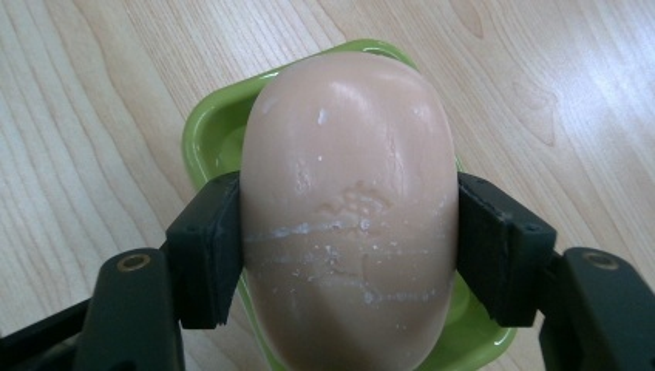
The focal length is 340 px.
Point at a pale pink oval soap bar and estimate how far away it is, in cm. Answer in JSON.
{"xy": [348, 173], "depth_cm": 7.6}
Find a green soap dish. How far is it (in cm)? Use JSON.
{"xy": [473, 340], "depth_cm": 12.7}
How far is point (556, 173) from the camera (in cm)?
17.2
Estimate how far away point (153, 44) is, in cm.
15.3
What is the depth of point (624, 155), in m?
0.179
